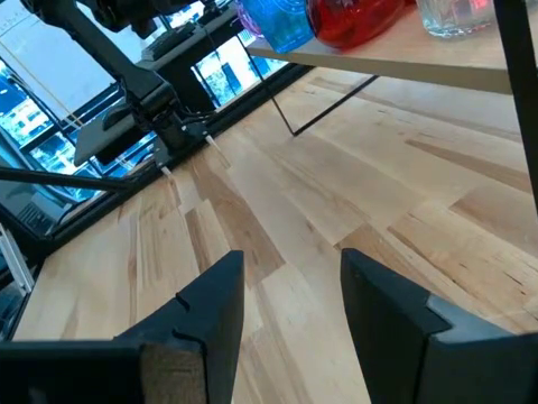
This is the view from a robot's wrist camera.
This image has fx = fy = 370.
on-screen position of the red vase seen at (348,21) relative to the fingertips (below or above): Above
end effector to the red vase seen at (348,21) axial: 6.7 inches
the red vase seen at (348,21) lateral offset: Right 1.8 inches
